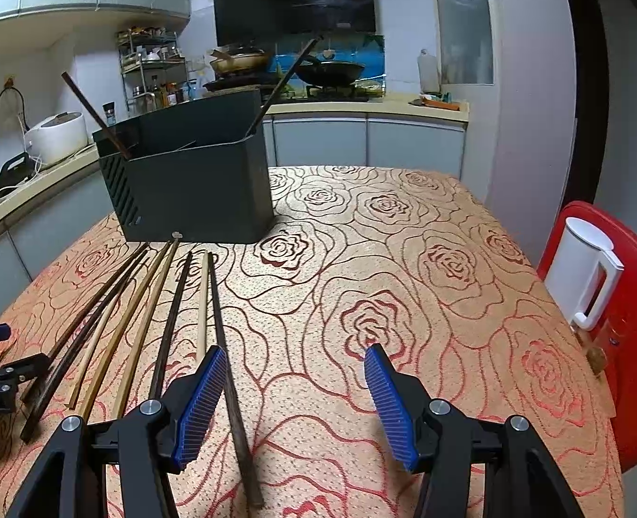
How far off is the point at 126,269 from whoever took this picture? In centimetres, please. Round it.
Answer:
Somewhere near 28 centimetres.
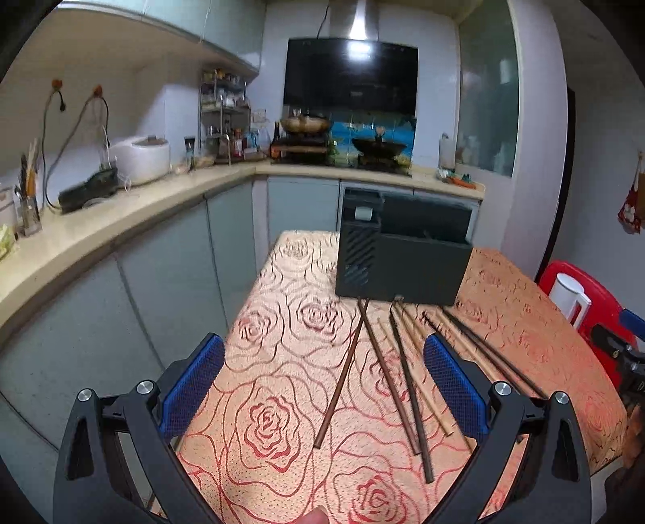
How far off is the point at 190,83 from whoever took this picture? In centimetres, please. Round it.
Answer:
Somewhere near 92 centimetres.
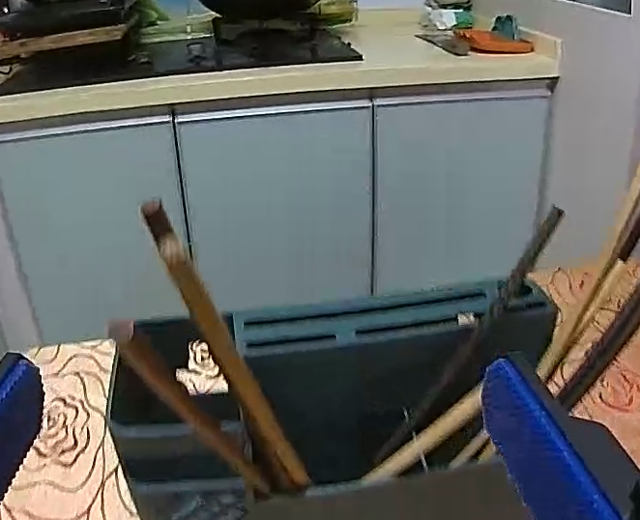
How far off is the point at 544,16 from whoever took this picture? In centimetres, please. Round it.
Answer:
Somewhere near 110 centimetres.
